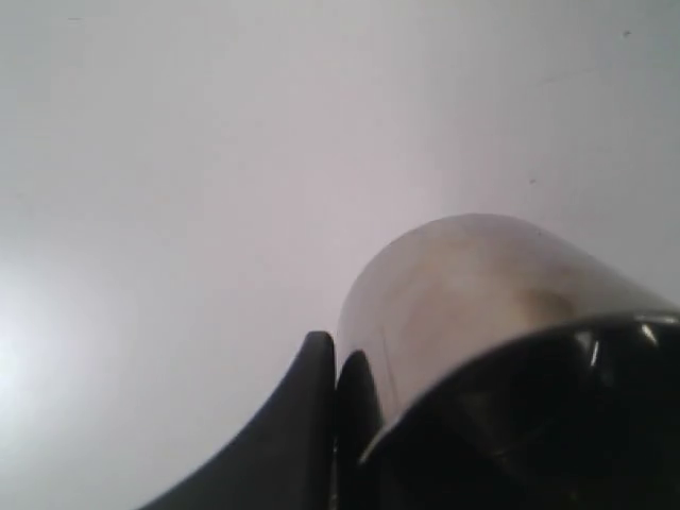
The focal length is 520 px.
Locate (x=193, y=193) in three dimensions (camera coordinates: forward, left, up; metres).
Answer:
(0.279, 0.077, 0.020)

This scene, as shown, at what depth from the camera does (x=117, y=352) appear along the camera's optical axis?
11.99 inches

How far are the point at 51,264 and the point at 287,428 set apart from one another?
0.959 ft

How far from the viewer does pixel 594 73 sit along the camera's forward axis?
0.208 metres

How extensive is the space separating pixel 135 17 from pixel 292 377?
0.849 ft

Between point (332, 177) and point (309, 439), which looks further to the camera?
point (332, 177)

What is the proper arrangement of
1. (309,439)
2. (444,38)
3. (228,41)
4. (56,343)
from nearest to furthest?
(309,439) → (444,38) → (228,41) → (56,343)

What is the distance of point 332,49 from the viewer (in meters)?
0.246

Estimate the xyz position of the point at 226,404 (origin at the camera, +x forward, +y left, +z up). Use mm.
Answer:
(280, 59, -92)

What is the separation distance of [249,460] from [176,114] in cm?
24.1

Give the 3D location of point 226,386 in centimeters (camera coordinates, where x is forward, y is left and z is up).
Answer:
(27.9, 5.9, -8.2)

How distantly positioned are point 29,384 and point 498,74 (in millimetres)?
327

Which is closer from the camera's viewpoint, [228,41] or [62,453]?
[228,41]

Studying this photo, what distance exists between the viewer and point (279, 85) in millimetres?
257

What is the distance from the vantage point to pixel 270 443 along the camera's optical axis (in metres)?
0.074

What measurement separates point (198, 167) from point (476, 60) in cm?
14.8

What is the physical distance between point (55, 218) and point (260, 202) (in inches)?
5.47

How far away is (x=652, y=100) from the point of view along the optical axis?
0.202m

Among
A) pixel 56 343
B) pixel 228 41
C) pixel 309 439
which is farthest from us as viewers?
pixel 56 343

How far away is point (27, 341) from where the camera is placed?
1.087 feet

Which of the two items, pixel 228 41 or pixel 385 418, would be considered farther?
pixel 228 41

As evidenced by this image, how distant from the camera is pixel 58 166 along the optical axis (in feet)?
1.023

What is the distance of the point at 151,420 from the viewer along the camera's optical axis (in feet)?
0.979
